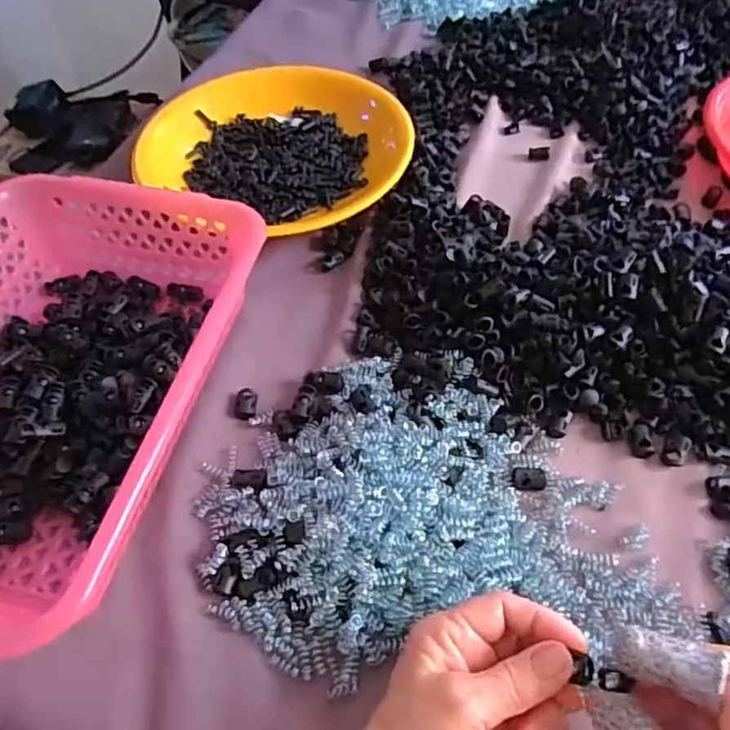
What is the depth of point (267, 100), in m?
0.538
